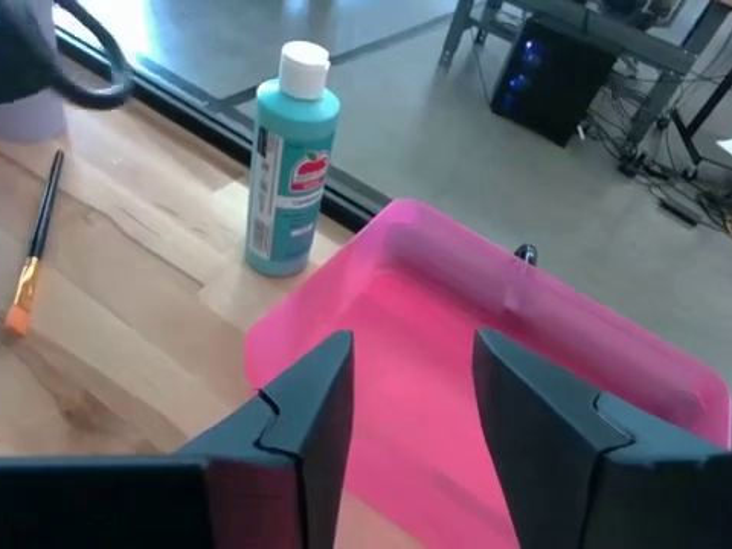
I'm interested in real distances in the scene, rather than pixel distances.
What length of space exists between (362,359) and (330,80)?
237.8cm

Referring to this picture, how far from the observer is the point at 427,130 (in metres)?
2.343

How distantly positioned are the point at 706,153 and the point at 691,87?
517 mm

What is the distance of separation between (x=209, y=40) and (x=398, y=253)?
2.501 meters

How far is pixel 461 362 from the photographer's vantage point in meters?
0.357

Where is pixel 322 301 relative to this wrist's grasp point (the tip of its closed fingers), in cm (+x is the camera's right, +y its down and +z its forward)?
(-4.1, 0.0, 21.6)

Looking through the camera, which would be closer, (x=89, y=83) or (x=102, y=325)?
(x=102, y=325)

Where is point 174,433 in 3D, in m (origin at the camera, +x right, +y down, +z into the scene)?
(-0.107, 0.089, 0.279)

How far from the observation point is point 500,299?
1.217ft

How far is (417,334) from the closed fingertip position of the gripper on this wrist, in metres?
0.259

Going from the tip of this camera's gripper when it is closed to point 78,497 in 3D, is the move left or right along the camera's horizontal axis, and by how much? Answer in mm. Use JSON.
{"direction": "left", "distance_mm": 33}

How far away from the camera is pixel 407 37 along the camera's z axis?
307.3 cm

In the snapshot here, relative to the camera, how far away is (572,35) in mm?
2227

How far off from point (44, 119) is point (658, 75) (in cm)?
282.5

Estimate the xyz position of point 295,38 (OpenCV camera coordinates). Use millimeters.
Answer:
(-387, -1291, 2701)

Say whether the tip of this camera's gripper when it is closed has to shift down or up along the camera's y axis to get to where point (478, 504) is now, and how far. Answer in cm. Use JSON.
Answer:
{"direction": "down", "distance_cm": 11.7}

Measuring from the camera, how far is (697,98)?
9.158 ft

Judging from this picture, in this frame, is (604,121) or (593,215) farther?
(604,121)

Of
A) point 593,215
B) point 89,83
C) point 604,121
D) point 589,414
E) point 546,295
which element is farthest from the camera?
point 604,121

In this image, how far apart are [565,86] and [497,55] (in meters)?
0.911

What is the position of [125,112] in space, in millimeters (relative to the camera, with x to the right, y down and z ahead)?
(-228, -154, 472)

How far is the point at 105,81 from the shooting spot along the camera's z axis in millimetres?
502

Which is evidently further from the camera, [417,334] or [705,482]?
[417,334]

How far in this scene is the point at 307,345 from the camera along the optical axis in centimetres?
33.6

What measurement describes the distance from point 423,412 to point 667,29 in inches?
122.68

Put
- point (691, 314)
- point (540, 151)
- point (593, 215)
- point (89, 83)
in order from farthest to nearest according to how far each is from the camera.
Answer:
point (540, 151) → point (593, 215) → point (691, 314) → point (89, 83)

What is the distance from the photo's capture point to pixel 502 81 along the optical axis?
2525 mm
